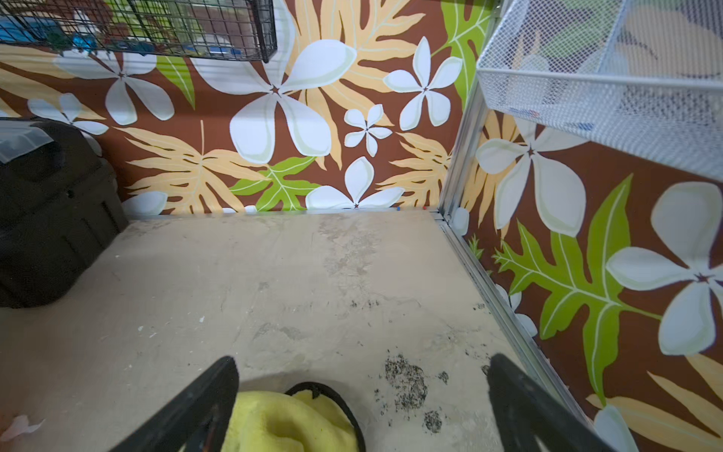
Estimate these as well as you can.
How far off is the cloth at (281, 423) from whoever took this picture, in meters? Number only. 0.216
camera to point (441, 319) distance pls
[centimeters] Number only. 37.0
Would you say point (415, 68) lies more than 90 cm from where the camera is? no
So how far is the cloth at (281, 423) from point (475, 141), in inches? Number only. 21.4
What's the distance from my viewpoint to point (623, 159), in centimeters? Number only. 27.0
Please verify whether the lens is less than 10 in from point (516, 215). no
